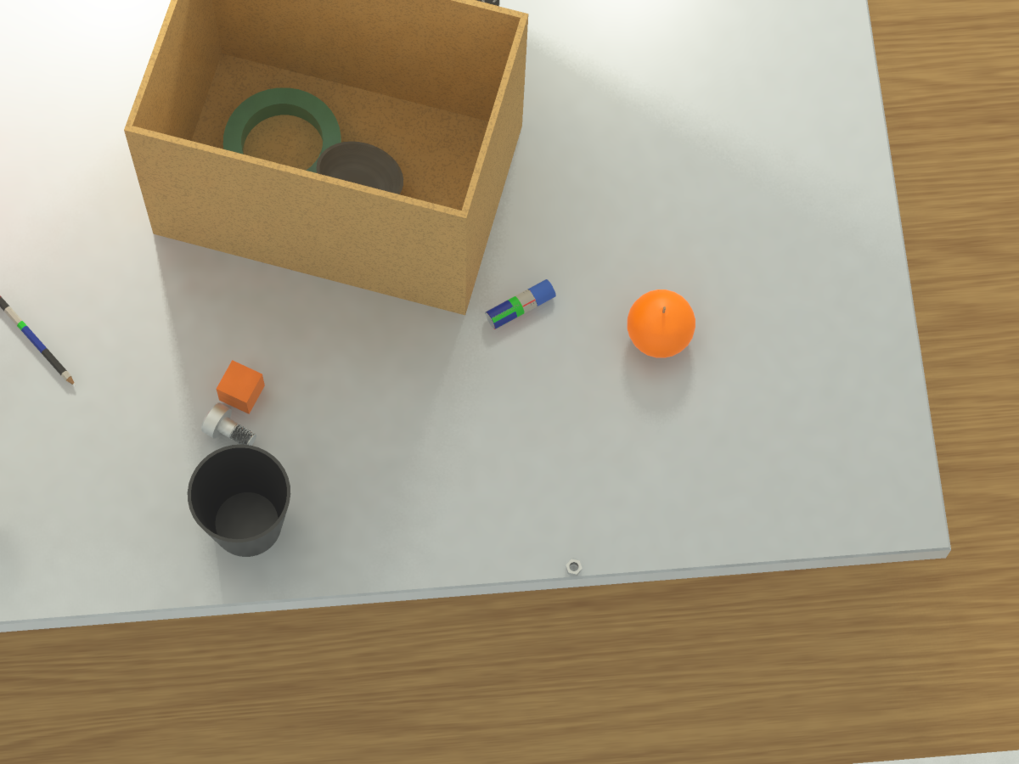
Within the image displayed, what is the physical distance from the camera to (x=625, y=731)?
2815mm

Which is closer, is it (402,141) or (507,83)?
(507,83)

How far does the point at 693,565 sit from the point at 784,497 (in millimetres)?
105

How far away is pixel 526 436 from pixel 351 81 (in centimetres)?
38.6

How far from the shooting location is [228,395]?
7.384ft

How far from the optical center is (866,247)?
2343 mm

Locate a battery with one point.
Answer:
(520,304)

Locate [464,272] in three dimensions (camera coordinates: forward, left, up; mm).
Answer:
(2217, 39, 96)

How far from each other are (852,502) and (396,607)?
2.483 feet

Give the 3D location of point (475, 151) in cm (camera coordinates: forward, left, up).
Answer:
(236.6, 3.1, 21.6)

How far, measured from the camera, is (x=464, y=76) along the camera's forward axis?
90.70 inches

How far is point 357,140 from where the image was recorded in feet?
7.77

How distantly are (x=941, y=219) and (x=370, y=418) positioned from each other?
3.365 ft

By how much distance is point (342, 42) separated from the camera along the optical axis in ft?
7.57

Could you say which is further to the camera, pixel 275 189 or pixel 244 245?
pixel 244 245

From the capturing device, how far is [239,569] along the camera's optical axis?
222.5 centimetres

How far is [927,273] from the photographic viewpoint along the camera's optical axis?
9.887 ft

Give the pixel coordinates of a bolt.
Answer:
(226, 425)
